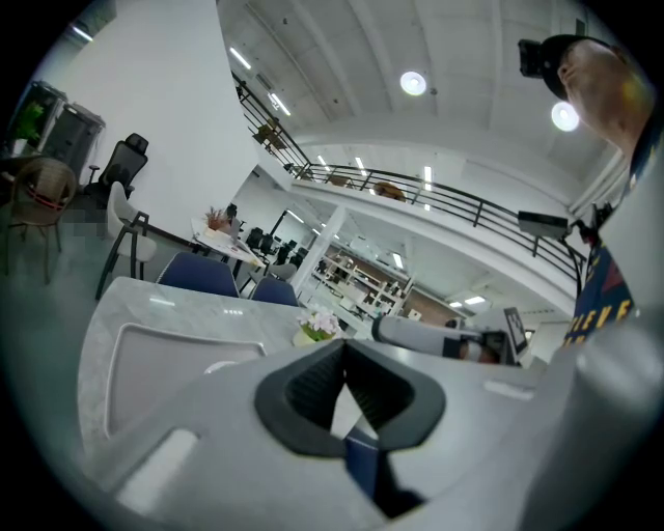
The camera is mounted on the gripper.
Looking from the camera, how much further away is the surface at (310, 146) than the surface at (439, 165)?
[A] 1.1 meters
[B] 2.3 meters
B
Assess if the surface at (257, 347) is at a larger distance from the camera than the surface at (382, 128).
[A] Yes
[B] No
B
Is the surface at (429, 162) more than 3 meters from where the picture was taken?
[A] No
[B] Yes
B
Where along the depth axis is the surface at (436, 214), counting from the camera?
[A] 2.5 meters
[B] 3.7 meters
A
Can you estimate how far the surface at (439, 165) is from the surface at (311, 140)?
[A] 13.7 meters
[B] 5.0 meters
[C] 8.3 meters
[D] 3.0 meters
B
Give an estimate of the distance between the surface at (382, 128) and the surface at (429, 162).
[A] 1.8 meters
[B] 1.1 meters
A
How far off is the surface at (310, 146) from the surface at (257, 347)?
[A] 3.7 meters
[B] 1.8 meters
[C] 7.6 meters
C
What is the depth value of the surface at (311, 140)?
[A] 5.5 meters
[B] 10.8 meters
A
